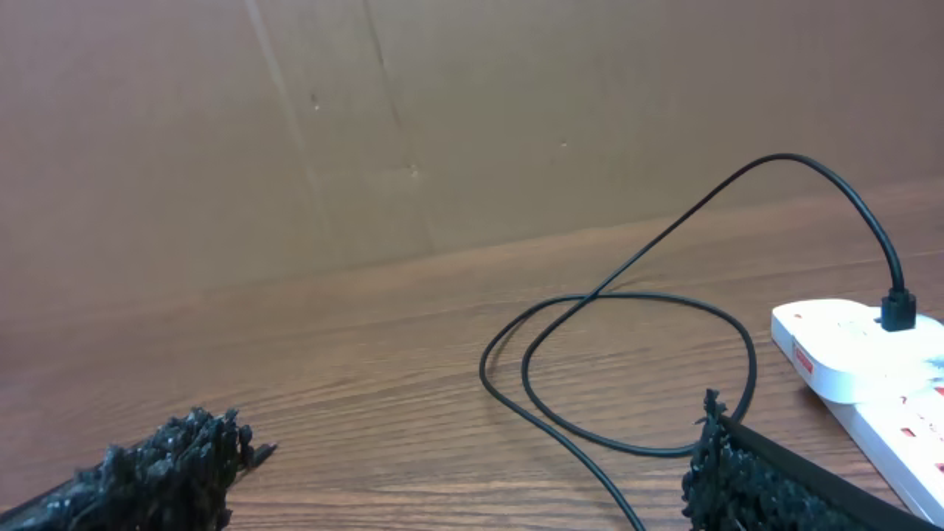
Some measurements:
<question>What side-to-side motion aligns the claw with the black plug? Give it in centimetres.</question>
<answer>Right by 23.0 centimeters.</answer>
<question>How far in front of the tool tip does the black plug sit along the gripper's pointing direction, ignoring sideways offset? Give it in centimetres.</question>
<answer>15.2 centimeters.</answer>
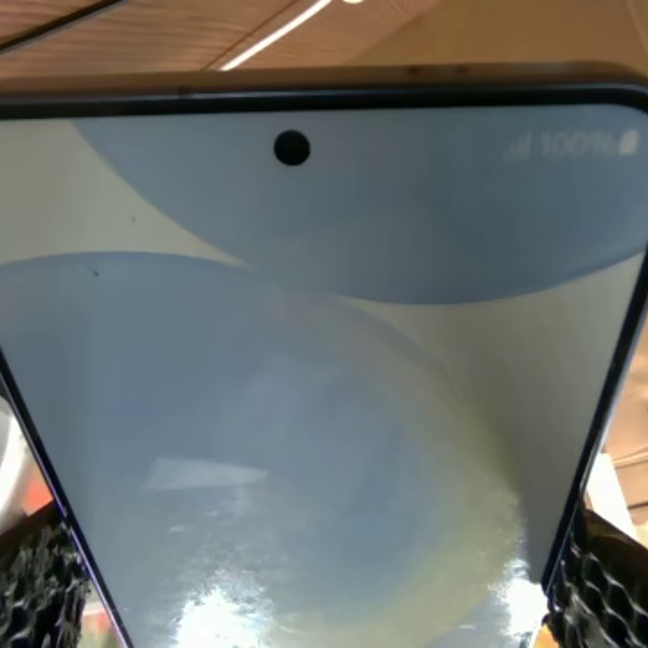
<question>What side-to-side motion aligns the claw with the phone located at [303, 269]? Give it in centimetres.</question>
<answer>Left by 0.2 centimeters.</answer>
